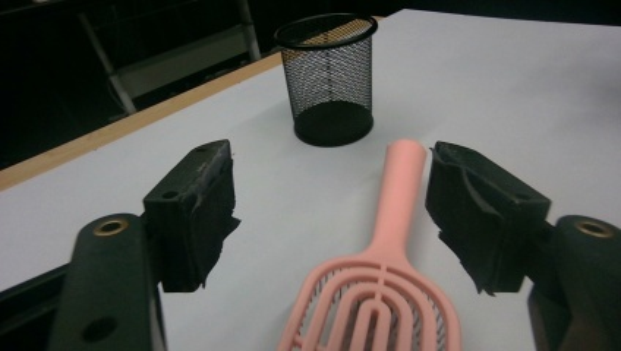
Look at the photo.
From the camera's point of view, is the surface at <573, 59> or the surface at <542, 242> farther away? Answer: It would be the surface at <573, 59>.
From the camera's point of view, is the surface at <506, 190> or the surface at <529, 179> farther away? Answer: It would be the surface at <529, 179>.
From the camera's point of view, is the surface at <305, 190> or the surface at <126, 66> farther away? Answer: It would be the surface at <126, 66>.
The surface at <514, 70> — depth? Answer: Approximately 38.4 centimetres.
Please estimate how far the surface at <573, 59> lies from the surface at <529, 179>. Answer: They're about 26.5 centimetres apart.
Estimate the distance that separates the surface at <506, 190> and the surface at <514, 70>. Answer: My estimate is 39.5 centimetres.
